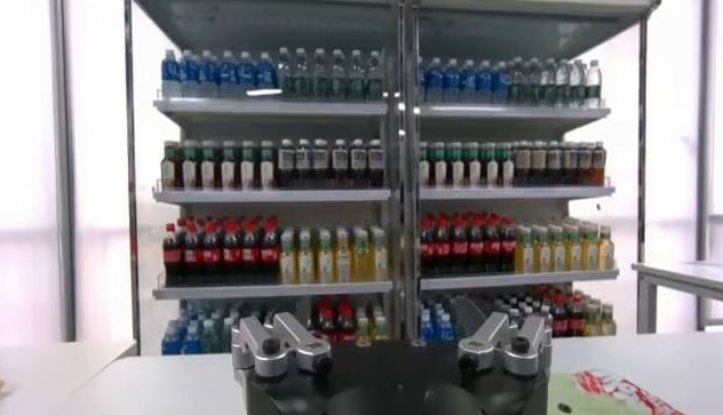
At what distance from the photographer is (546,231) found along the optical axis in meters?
1.55

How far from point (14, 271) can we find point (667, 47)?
380.5 centimetres

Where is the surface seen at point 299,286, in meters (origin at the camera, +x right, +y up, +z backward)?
(-0.234, -0.296, -1.409)

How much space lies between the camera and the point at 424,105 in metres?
1.55

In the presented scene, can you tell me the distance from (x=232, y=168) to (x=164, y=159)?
25.3 centimetres

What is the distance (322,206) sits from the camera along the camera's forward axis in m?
1.75

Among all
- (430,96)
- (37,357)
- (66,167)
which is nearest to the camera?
(37,357)

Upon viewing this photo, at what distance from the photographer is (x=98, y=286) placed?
2.00 metres

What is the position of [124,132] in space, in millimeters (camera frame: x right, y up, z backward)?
(-1268, 402, -2002)

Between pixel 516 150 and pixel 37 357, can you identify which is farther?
pixel 516 150

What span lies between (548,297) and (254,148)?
4.577 ft

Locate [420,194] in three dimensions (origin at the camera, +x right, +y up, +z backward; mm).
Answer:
(231, 49, -1488)

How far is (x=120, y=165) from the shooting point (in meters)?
2.00

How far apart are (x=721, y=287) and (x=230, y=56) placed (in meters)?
1.81

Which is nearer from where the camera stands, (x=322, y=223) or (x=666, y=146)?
(x=322, y=223)

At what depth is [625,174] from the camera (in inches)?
65.53

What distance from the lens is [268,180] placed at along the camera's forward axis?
144.3cm

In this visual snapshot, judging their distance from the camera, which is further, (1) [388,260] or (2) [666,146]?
(2) [666,146]

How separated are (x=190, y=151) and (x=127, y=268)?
1.01 meters

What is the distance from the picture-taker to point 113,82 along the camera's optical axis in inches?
78.36

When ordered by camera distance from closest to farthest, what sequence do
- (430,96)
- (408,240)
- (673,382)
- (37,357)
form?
(673,382) → (37,357) → (408,240) → (430,96)

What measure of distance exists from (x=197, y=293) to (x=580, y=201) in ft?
5.90

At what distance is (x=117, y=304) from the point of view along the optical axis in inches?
79.17
